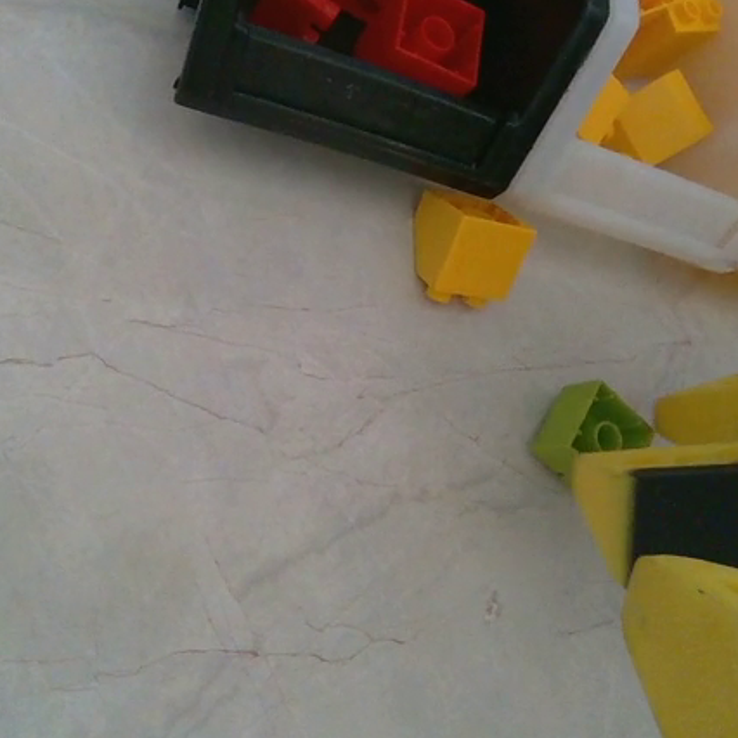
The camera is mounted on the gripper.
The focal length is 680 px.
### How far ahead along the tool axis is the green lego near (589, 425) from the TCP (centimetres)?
14.2 centimetres.

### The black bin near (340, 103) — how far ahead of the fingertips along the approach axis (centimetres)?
15.8 centimetres.

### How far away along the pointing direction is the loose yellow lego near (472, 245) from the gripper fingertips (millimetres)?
159 millimetres.

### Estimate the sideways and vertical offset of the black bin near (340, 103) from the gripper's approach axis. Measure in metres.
0.020 metres to the right and 0.045 metres up.

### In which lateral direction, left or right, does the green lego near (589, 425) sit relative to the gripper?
Right.

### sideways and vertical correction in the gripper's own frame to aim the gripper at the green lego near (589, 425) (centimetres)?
11.5 centimetres to the right and 6.6 centimetres down.

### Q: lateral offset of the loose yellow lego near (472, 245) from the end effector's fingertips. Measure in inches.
2.7 inches to the right.

